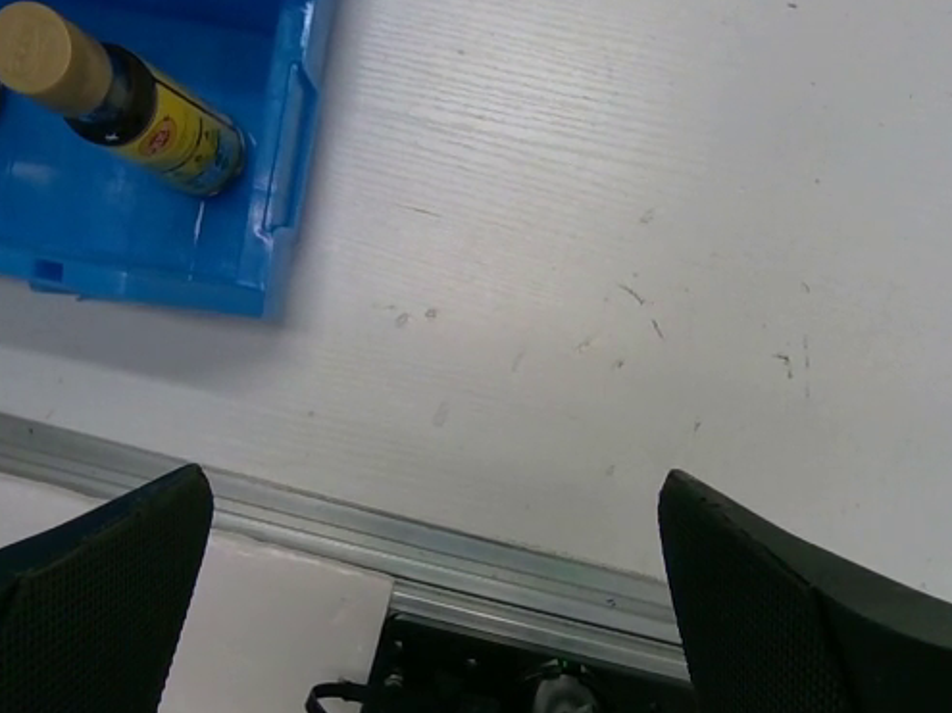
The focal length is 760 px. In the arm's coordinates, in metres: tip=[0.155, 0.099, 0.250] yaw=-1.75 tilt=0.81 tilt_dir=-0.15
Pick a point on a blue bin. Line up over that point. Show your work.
Blue bin: pixel (225, 6)
Spot straight below the gripper: (469, 398)
Offset right in the picture ≈ -0.111 m
Offset up in the picture ≈ 0.181 m
Picture right, in the arm's axes = (cos(yaw), sin(yaw)) = (cos(-1.75), sin(-1.75)) = (-0.178, -0.984)
Picture up, in the arm's axes = (-sin(yaw), cos(yaw)) = (0.984, -0.178)
Move = offset right × picture right + offset up × picture up = -0.111 × (-0.178, -0.984) + 0.181 × (0.984, -0.178) = (0.198, 0.077) m
New position = tip + move = (0.155, 0.099) + (0.198, 0.077) = (0.353, 0.176) m
Length of the move = √(0.198² + 0.077²) = 0.212 m
Lined up before the move (within 0.02 m)? 0.212 ≥ 0.02, so no
